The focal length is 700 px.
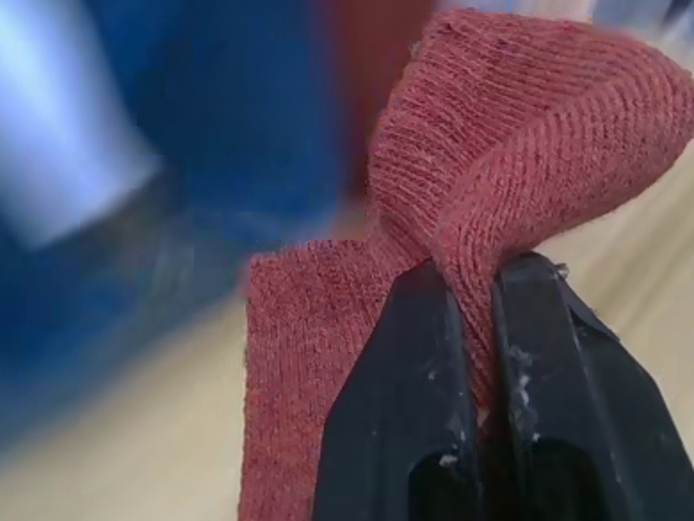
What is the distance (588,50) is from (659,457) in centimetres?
6.2

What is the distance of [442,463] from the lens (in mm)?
64

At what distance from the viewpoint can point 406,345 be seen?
77 mm

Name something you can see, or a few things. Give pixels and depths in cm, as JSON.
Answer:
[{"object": "fabric", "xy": [538, 125], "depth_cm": 9.8}]

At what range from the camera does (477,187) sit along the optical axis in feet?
0.316

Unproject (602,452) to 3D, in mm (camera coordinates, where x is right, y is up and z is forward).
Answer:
(22, -17, 60)

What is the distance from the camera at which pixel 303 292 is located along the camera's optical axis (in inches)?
4.64

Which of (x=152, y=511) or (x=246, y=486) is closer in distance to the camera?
(x=246, y=486)

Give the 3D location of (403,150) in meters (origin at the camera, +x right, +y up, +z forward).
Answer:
(0.009, 0.018, 0.111)

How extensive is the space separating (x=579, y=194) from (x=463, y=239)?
1.7 cm

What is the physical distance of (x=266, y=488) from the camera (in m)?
0.105

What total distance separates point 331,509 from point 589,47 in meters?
0.074

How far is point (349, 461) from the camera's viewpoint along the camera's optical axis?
6.6cm

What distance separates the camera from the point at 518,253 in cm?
9.2

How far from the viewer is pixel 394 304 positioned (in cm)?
8.6

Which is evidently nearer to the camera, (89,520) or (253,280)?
(253,280)

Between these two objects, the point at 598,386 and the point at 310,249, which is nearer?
the point at 598,386
